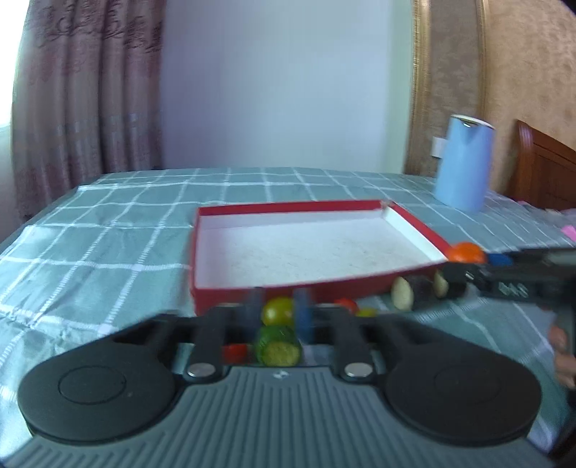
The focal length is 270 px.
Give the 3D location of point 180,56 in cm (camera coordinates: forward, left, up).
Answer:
(111.9, 52.4, 89.4)

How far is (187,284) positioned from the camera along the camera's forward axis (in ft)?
0.918

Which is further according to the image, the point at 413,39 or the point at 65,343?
the point at 413,39

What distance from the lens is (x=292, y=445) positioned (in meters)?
0.038

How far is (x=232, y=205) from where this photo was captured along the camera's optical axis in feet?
1.312

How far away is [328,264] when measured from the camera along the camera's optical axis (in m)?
0.333

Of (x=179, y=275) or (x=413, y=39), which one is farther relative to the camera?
(x=413, y=39)

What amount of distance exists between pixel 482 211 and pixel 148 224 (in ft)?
2.579

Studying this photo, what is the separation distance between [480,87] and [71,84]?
1715 millimetres

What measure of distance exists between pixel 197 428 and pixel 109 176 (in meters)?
0.820

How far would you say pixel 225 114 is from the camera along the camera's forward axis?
124.1 centimetres

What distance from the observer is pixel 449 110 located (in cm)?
97.1

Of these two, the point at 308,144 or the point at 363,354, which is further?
the point at 308,144

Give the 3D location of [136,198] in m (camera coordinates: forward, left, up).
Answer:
(0.501, 0.300, 0.061)

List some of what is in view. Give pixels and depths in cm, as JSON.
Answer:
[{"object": "checked tablecloth", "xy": [107, 234], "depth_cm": 36.1}]

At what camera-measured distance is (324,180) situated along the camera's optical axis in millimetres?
690

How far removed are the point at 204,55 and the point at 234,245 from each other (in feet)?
3.975

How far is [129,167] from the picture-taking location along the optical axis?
1173 millimetres
